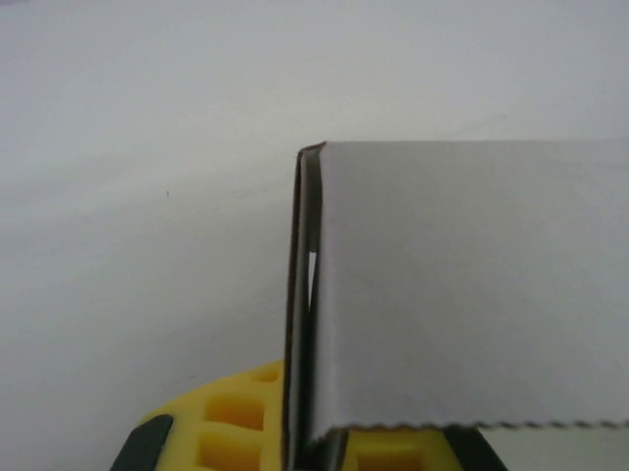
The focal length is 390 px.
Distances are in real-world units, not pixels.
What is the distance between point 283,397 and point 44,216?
185 millimetres

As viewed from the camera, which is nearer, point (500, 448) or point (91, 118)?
point (500, 448)

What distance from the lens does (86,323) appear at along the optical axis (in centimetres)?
16.2

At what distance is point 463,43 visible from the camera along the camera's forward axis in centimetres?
26.4

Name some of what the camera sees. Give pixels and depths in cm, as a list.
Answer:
- paper box [473,285]: 5.8 cm

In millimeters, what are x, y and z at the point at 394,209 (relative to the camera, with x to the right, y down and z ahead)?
(15, -5, 69)

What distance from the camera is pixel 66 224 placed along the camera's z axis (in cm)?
19.2

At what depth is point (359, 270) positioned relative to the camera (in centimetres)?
6.0

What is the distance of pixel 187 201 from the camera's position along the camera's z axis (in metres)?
0.197

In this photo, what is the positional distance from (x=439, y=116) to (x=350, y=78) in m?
0.063

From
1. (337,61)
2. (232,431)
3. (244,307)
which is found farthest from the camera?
(337,61)

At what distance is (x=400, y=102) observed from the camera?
0.232m

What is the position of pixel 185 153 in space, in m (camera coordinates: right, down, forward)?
(-0.071, -0.046, 0.216)

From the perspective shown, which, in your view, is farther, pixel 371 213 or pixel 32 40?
pixel 32 40

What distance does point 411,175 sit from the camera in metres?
0.075

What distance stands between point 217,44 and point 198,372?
23.0 cm

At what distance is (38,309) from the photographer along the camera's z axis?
0.167 metres

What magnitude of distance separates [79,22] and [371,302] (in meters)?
0.361
